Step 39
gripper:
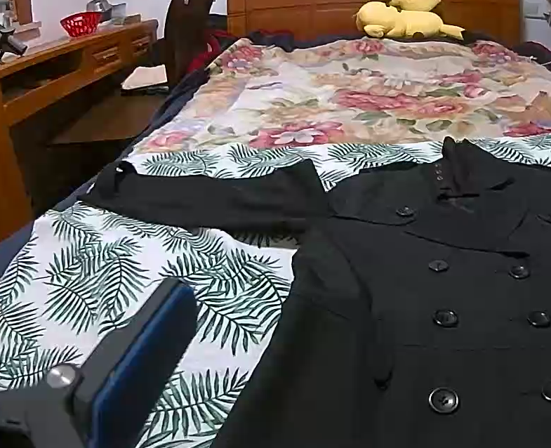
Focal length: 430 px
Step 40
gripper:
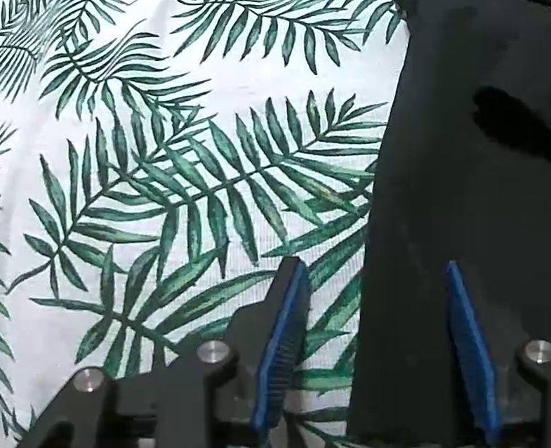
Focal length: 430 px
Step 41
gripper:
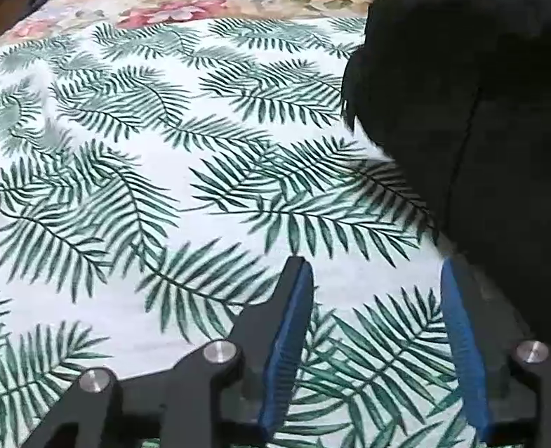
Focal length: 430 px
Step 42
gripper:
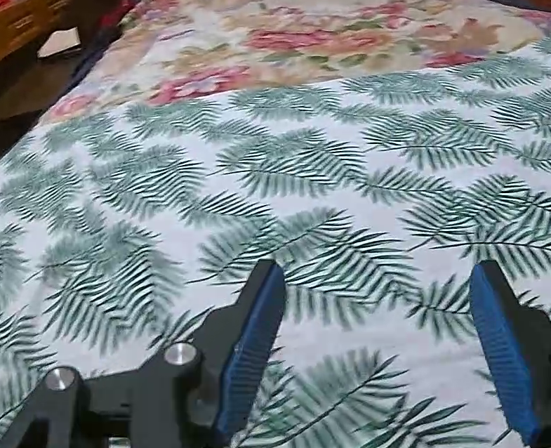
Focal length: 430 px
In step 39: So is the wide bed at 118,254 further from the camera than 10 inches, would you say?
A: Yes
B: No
A
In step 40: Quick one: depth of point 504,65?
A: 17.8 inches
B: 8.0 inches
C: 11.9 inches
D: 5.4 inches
D
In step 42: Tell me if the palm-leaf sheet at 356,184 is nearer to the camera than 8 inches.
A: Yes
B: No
B
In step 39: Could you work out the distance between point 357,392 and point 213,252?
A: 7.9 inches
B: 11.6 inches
B
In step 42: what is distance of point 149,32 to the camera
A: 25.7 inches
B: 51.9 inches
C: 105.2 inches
B
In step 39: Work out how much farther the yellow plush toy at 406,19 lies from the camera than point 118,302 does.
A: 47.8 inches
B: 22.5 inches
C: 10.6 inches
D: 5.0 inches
A
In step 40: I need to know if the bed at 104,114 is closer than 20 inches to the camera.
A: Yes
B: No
A
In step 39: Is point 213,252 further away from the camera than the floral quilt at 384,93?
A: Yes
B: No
B
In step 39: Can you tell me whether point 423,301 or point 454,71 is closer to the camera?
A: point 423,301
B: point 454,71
A
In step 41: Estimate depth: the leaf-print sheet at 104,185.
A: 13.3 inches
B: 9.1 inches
A
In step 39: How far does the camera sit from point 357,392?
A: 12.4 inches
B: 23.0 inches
A
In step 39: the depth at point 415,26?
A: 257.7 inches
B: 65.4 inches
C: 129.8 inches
B
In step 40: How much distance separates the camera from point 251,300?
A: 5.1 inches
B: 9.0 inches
A
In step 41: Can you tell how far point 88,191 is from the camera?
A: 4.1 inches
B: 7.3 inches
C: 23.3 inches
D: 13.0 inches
D
